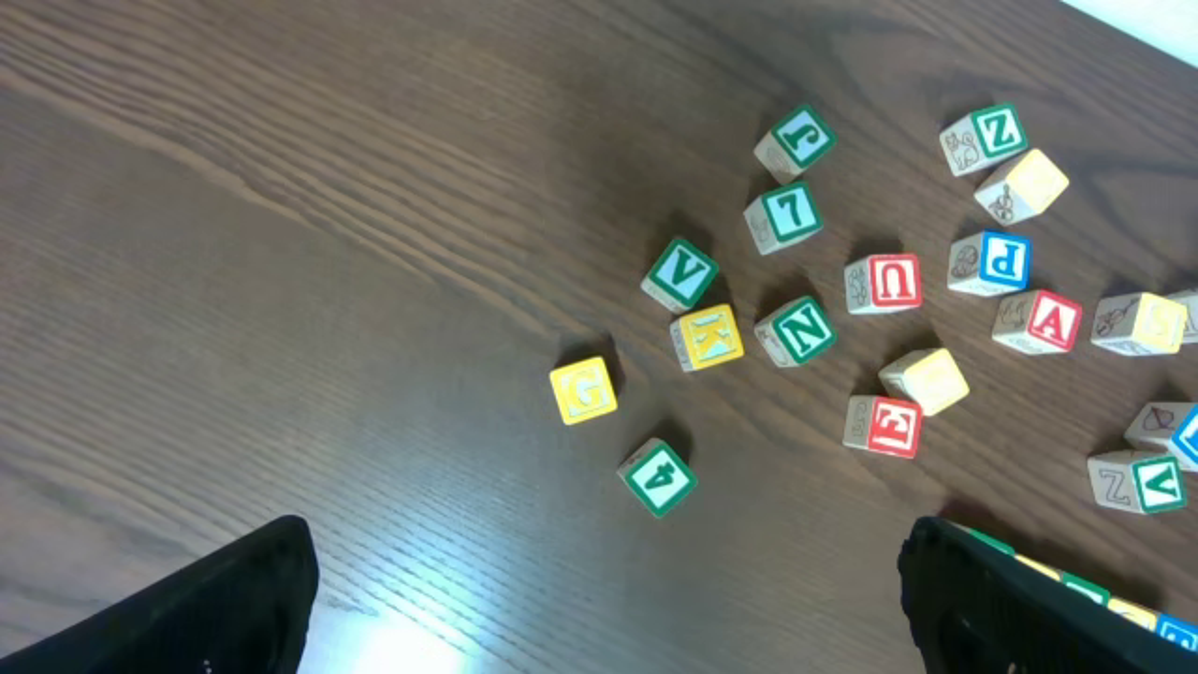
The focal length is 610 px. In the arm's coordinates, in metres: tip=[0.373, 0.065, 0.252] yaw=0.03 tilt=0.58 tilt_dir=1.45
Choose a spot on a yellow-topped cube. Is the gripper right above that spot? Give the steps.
Yellow-topped cube: pixel (584, 392)
Where the gripper would land: (556, 447)
Offset right in the picture ≈ 0.014 m
Offset up in the picture ≈ 0.032 m
Picture right, in the arm's axes = (cos(yaw), sin(yaw)) = (cos(0.03), sin(0.03)) = (1.000, 0.030)
Picture up, in the arm's axes = (-sin(yaw), cos(yaw)) = (-0.030, 1.000)
Move = offset right · picture right + offset up · picture up = 0.014 · (1.000, 0.030) + 0.032 · (-0.030, 1.000) = (0.013, 0.032) m
Goal = tip + move = (0.373, 0.065) + (0.013, 0.032) = (0.386, 0.097) m
Length of the move = √(0.013² + 0.032²) = 0.035 m
Lined up (within 0.02 m)? 0.035 ≥ 0.02, so no
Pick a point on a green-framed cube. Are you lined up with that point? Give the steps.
Green-framed cube: pixel (680, 278)
Where the gripper would land: (556, 447)
Offset right in the picture ≈ 0.065 m
Offset up in the picture ≈ 0.095 m
Picture right, in the arm's axes = (cos(yaw), sin(yaw)) = (cos(0.03), sin(0.03)) = (1.000, 0.030)
Picture up, in the arm's axes = (-sin(yaw), cos(yaw)) = (-0.030, 1.000)
Move = offset right · picture right + offset up · picture up = 0.065 · (1.000, 0.030) + 0.095 · (-0.030, 1.000) = (0.062, 0.097) m
Goal = tip + move = (0.373, 0.065) + (0.062, 0.097) = (0.435, 0.162) m
Length of the move = √(0.062² + 0.097²) = 0.115 m
Lined up (within 0.02 m)? 0.115 ≥ 0.02, so no
